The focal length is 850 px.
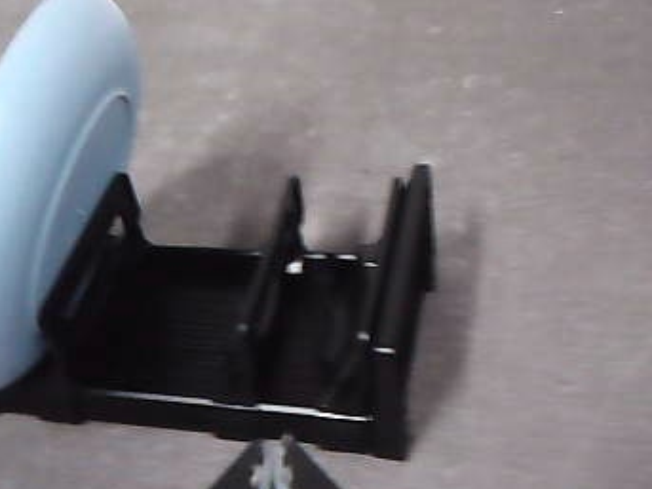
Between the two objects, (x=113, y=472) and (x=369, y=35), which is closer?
(x=113, y=472)

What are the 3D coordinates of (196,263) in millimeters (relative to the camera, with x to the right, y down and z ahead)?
(-74, 11, 488)

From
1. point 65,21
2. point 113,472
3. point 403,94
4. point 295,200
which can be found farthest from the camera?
point 403,94

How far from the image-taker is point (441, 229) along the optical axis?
50.5 centimetres

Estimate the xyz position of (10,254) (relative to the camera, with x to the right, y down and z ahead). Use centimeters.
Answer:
(-12.3, 0.4, 32.9)

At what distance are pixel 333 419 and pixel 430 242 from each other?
11.0 cm

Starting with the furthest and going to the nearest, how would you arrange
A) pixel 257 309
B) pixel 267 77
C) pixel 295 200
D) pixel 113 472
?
pixel 267 77 → pixel 295 200 → pixel 113 472 → pixel 257 309

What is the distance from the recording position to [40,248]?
34.7 centimetres

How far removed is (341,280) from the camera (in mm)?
466

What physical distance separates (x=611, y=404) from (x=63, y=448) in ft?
0.877

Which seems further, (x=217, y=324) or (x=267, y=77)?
(x=267, y=77)

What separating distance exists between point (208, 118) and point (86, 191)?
22.7 cm

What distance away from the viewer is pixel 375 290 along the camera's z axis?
0.368m

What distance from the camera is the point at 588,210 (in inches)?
19.61

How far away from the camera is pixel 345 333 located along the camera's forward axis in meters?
0.435

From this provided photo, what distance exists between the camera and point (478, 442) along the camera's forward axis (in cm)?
39.8

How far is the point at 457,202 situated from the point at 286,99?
0.168 meters

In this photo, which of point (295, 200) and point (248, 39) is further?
point (248, 39)

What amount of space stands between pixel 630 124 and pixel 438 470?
10.70 inches

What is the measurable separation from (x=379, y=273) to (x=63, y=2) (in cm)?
17.1

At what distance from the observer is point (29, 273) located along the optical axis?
347 mm

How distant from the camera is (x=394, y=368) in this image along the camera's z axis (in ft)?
1.151

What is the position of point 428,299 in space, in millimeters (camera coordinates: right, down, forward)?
(55, 30, 466)
